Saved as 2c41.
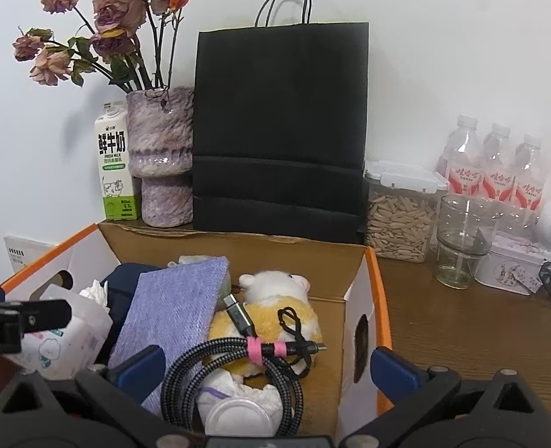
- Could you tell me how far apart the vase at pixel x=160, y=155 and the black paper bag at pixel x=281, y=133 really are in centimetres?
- approximately 19.9 centimetres
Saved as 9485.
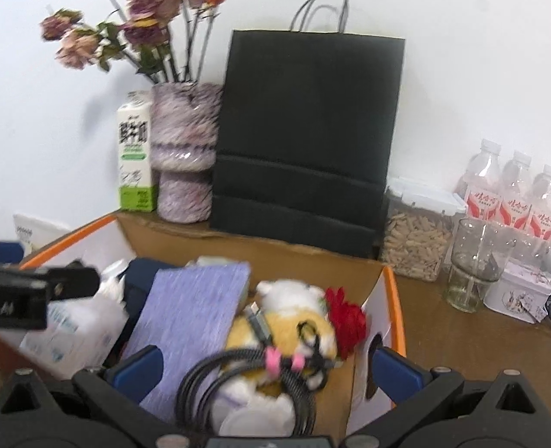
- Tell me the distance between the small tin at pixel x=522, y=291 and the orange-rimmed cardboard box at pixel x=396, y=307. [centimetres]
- approximately 28.1 centimetres
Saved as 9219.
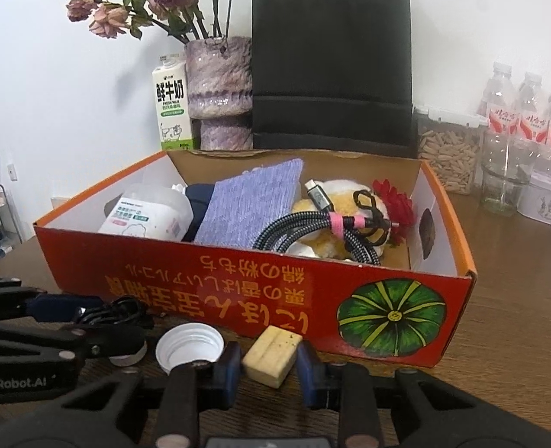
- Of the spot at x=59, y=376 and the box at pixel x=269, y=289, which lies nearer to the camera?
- the spot at x=59, y=376
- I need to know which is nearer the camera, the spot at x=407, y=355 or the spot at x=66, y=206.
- the spot at x=407, y=355
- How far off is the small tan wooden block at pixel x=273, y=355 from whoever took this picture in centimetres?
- approximately 14.6 centimetres
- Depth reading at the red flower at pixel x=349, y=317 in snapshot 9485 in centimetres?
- approximately 26.3 centimetres
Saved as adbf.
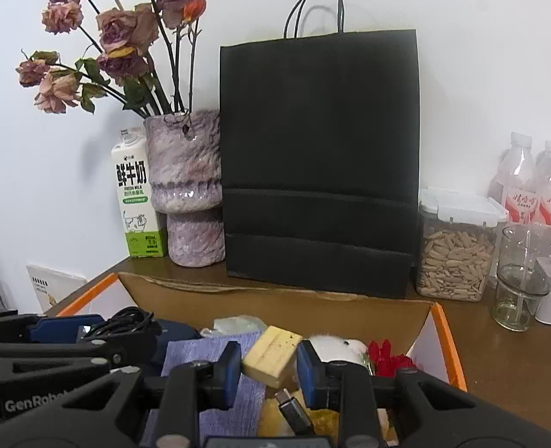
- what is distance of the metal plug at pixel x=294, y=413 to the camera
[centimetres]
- approximately 15.8 centimetres
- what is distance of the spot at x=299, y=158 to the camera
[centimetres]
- approximately 38.9 centimetres
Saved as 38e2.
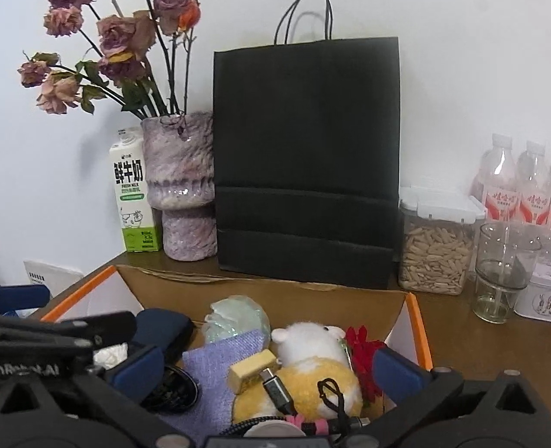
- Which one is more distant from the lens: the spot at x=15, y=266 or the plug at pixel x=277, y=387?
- the spot at x=15, y=266
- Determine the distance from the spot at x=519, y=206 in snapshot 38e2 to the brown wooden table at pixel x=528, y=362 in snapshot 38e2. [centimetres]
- approximately 22.4 centimetres
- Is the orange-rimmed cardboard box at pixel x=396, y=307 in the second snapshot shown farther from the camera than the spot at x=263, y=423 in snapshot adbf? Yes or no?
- yes
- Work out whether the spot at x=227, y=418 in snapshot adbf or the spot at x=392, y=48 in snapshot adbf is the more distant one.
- the spot at x=392, y=48 in snapshot adbf
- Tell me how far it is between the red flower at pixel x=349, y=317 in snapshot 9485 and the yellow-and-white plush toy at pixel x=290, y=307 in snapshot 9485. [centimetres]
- approximately 5.4 centimetres
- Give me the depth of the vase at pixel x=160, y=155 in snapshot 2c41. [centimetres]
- approximately 48.8 centimetres
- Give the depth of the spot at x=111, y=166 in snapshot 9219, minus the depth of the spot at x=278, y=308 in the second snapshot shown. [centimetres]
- 61.9 centimetres
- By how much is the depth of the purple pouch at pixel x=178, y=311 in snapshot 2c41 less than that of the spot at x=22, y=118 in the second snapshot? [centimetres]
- 55.8 centimetres
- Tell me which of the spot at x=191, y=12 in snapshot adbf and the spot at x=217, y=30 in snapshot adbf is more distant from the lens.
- the spot at x=217, y=30 in snapshot adbf
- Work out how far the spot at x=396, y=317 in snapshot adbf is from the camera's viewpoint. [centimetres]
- approximately 25.7 centimetres
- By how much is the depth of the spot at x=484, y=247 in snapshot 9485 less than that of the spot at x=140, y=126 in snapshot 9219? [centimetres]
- 38.8 centimetres
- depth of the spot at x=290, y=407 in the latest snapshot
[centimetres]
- approximately 17.7 centimetres
